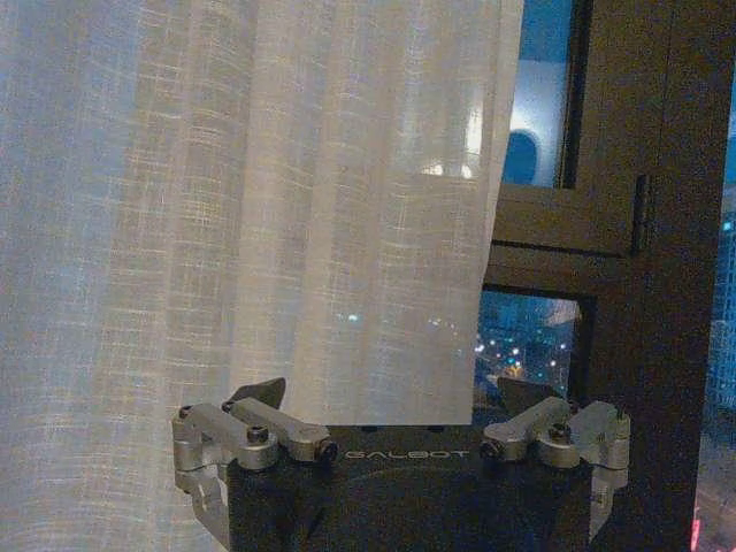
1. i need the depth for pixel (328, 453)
About 12.2 cm.
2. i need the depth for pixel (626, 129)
About 46.3 cm.
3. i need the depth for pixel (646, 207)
About 45.7 cm.
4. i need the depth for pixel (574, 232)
About 46.4 cm.
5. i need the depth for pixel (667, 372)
About 45.7 cm.
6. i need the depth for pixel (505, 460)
About 11.9 cm.
